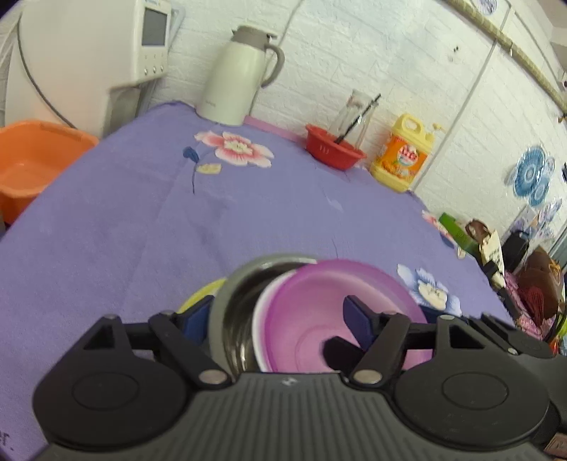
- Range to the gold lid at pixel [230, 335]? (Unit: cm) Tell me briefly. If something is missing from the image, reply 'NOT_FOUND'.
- NOT_FOUND
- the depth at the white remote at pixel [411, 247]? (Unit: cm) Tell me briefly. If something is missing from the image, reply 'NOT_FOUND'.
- NOT_FOUND
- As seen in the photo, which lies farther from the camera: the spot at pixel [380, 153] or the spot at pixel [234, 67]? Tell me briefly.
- The spot at pixel [380, 153], I'd say.
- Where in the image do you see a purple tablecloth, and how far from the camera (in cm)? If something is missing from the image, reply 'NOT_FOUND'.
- [177, 231], 24.3 cm
